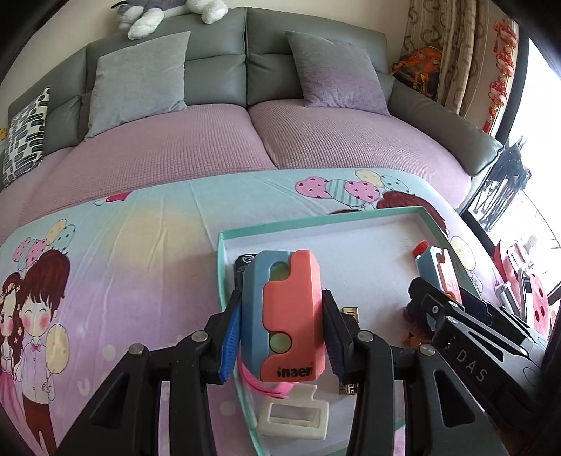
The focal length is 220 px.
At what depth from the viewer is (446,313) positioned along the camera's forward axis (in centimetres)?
9.7

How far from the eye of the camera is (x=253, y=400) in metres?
0.14

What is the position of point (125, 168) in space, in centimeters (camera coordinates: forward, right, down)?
(35.2, -32.6, -15.6)

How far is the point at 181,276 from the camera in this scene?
0.696 ft

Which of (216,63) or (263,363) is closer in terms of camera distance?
(263,363)

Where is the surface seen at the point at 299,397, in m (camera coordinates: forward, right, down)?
(0.129, 0.015, 0.116)

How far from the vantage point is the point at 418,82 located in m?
0.79

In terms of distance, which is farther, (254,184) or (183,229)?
(254,184)

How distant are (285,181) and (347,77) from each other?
2.142ft

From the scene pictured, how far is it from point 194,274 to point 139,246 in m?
0.09

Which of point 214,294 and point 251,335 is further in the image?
point 214,294

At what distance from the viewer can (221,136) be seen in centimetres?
45.1

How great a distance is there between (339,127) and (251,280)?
55.6cm

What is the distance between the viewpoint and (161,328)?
175 millimetres

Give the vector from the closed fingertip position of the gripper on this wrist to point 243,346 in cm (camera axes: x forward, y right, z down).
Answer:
(-3.3, -1.8, 1.8)

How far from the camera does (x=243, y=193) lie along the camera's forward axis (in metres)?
0.30

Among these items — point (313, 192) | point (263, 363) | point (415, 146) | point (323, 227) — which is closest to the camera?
point (263, 363)

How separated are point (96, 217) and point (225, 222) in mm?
225

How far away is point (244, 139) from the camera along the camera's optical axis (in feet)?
1.50

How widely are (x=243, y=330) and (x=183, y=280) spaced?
13.8 cm

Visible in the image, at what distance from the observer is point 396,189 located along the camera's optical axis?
343 mm

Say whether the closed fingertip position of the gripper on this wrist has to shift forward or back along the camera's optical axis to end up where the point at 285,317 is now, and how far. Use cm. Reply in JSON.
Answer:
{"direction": "back", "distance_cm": 3.2}

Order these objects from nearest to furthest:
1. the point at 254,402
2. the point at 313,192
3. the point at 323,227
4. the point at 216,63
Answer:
the point at 254,402 → the point at 323,227 → the point at 313,192 → the point at 216,63

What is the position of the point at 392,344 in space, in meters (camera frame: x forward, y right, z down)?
(0.177, 0.113, 0.103)

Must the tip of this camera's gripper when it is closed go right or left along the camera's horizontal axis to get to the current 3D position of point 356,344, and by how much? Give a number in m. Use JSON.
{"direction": "right", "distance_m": 0.030}

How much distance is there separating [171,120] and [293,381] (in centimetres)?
67.6

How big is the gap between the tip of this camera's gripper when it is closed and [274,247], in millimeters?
113
